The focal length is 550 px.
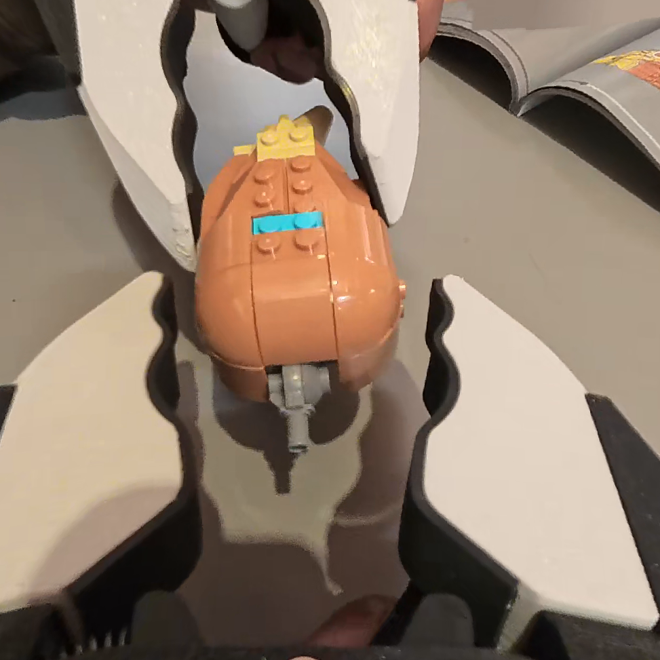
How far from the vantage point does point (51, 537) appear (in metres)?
0.066

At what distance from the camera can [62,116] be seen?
284 millimetres

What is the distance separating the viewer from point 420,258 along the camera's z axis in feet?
0.743

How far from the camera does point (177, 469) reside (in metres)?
0.076

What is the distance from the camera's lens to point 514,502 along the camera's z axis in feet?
0.246

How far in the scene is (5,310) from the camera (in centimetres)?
21.5

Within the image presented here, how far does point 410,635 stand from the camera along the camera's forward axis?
0.196ft
